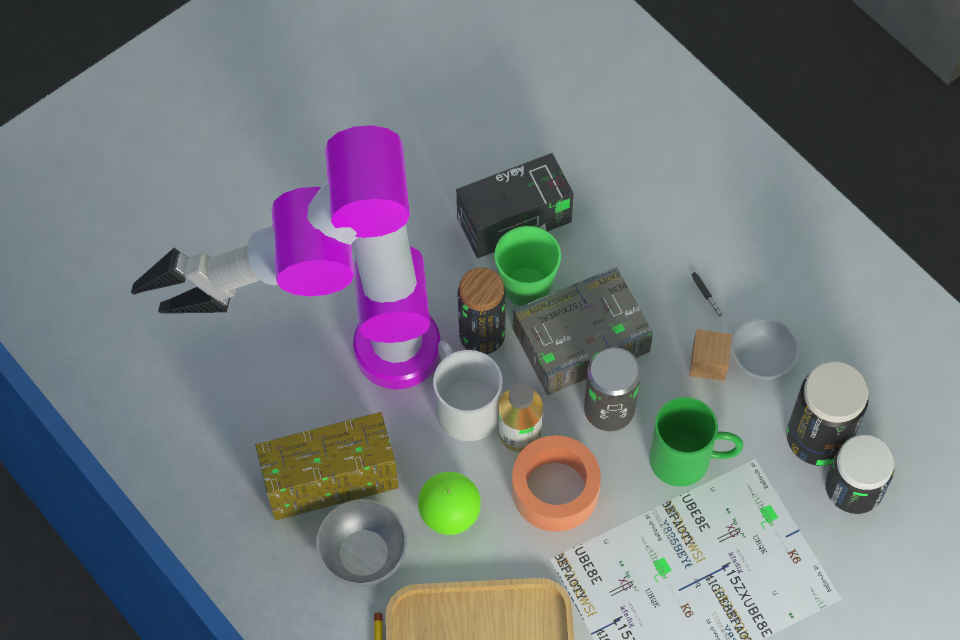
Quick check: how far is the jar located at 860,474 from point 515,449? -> 43 centimeters
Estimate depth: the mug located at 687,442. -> 248 centimeters
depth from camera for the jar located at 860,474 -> 236 centimeters
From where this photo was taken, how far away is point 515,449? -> 248 centimeters
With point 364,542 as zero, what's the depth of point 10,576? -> 70 centimeters
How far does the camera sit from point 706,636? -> 237 centimeters
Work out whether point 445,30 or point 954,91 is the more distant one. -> point 954,91
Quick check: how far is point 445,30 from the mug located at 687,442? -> 71 centimeters
